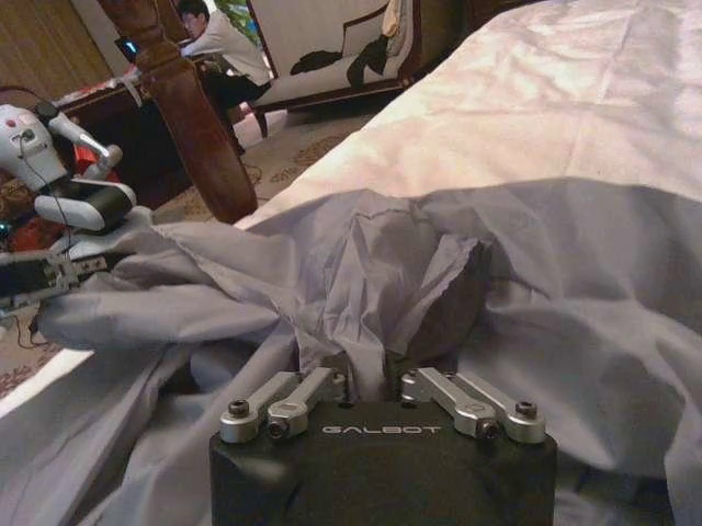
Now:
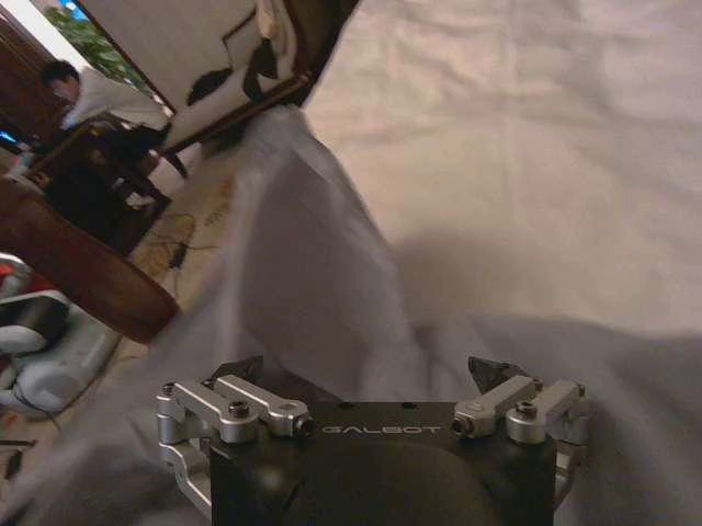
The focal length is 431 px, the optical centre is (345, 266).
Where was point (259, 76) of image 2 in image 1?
[366, 67]
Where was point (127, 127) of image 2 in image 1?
[232, 74]
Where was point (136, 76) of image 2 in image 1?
[254, 34]
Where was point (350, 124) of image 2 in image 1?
[452, 102]
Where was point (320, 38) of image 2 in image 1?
[433, 52]
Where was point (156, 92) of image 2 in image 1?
[266, 54]
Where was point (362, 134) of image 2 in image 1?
[461, 109]
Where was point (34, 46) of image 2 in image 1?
out of view
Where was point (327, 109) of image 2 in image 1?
[433, 89]
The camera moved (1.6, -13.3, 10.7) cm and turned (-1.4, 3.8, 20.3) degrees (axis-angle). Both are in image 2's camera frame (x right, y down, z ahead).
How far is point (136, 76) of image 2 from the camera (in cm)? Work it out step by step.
Match in image 1: (254, 34)
Lens distortion: small
Corrected for the turn = (254, 34) rotated by (1.4, -3.8, -20.3) degrees = (143, 68)
Disparity in y = 68 - 76 = -8 px, too small to triangulate
Depth ≈ 446.0 cm
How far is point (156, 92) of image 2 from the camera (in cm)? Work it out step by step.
Match in image 1: (266, 54)
Lens distortion: small
Corrected for the turn = (266, 54) rotated by (1.4, -3.8, -20.3) degrees = (162, 84)
Disparity in y = 84 - 92 = -8 px, too small to triangulate
Depth ≈ 409.7 cm
